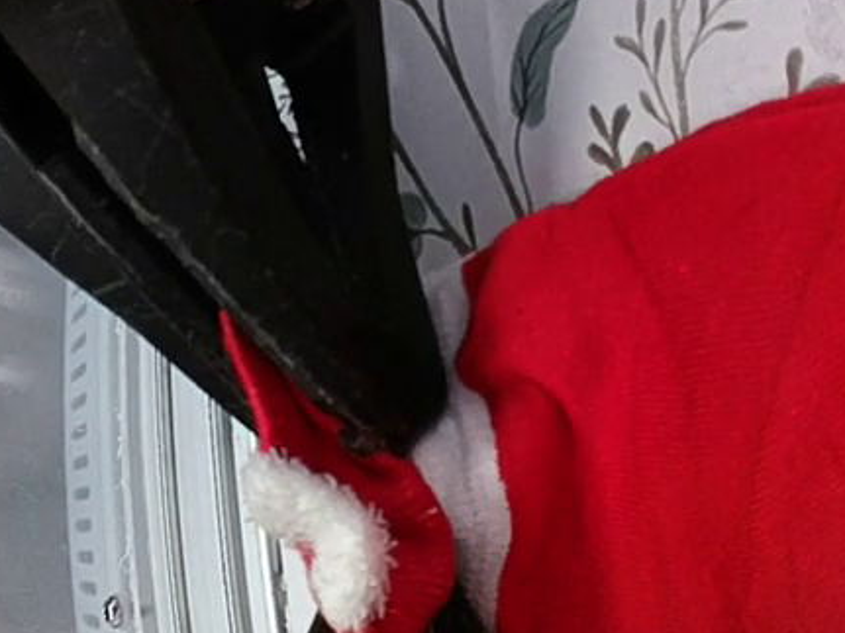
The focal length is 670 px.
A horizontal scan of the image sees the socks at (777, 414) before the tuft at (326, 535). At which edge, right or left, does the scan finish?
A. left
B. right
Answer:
A
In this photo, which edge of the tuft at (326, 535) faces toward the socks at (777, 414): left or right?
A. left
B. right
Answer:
B
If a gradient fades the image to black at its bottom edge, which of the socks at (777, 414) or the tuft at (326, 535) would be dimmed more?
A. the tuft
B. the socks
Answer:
A
